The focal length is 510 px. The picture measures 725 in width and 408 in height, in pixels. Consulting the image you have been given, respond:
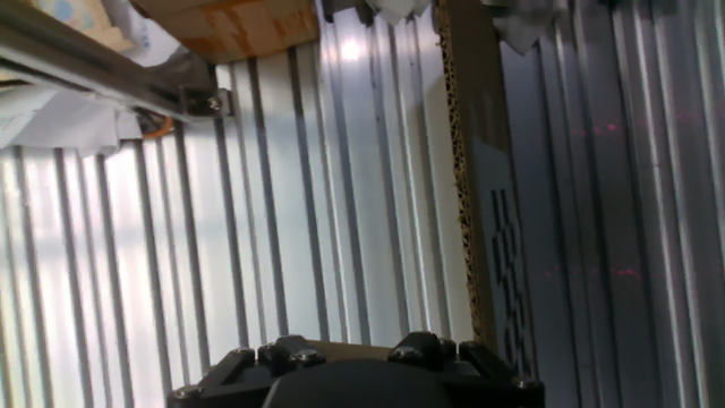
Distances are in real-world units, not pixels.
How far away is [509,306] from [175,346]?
0.333 metres

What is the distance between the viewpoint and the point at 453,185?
1.656 feet

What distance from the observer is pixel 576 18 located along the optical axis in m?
0.506

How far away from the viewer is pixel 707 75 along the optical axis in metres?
0.504

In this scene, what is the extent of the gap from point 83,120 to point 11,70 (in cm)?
21.4

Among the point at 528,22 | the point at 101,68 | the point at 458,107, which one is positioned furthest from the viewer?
the point at 528,22

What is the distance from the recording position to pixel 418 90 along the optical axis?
50.7 centimetres

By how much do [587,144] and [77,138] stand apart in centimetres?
48.4

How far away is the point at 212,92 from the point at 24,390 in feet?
1.147

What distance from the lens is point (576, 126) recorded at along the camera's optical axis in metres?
0.505

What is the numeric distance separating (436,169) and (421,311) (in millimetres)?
141

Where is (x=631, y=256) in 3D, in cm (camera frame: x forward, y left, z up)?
(50.4, -26.0, -5.6)

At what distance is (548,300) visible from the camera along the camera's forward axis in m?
0.505

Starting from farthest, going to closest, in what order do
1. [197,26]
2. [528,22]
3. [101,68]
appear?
1. [528,22]
2. [197,26]
3. [101,68]

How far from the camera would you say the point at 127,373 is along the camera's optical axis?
1.663 feet

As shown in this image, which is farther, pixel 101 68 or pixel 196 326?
pixel 196 326

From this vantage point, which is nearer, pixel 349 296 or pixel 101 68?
pixel 101 68

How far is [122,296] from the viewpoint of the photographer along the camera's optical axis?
19.95 inches

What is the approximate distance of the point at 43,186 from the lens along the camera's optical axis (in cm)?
50.5

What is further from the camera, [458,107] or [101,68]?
[101,68]

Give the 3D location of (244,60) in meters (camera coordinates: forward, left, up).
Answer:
(0.503, 0.119, 0.136)

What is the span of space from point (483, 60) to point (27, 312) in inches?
19.22

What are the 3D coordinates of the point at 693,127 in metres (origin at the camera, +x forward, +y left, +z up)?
(0.504, -0.322, 0.071)
